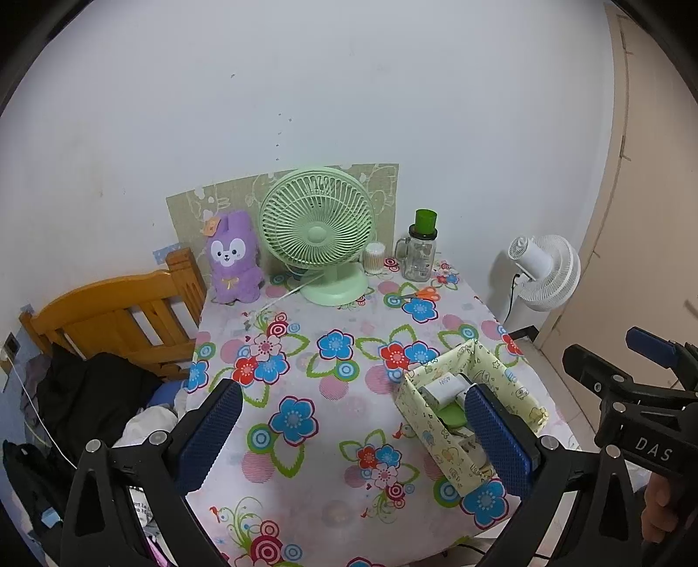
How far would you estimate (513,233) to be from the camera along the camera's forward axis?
2.846ft

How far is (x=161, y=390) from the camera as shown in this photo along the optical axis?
74.1 cm

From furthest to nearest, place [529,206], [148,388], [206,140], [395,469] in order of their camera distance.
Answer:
[529,206] → [148,388] → [206,140] → [395,469]

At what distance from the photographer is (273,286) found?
69.8 cm

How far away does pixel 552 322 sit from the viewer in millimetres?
1238

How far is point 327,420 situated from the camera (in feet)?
1.393

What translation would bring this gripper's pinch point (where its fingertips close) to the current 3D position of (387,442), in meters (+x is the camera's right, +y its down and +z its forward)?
(0.058, 0.188, 0.262)

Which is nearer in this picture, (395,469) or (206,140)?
(395,469)

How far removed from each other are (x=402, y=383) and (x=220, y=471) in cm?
33.4

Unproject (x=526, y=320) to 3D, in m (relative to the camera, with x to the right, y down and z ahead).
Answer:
(1.037, 0.094, 1.342)

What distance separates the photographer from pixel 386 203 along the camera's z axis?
690 mm

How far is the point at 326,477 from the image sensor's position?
1.143 feet

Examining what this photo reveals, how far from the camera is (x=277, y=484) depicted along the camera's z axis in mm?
335

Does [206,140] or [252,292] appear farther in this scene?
[252,292]

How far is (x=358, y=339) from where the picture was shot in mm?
559

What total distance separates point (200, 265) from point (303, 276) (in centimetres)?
30.1

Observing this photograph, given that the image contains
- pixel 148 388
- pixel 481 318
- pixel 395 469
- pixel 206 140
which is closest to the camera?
pixel 395 469

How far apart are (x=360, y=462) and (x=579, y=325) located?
4.588ft

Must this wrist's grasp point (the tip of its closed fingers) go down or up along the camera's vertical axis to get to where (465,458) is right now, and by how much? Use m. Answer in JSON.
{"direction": "down", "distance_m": 0.160}

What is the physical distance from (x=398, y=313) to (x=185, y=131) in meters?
0.665

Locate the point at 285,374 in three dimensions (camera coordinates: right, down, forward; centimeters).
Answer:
(-12.7, 13.4, 49.5)

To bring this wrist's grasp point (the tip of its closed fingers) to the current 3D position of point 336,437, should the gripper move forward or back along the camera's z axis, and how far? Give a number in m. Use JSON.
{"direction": "forward", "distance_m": 0.270}

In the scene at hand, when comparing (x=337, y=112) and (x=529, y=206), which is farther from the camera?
(x=529, y=206)

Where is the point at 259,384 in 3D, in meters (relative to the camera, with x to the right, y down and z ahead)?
(-0.176, 0.152, 0.475)

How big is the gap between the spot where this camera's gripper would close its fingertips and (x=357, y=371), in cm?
38.1

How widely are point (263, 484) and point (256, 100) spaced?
739mm

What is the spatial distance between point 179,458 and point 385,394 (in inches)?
17.00
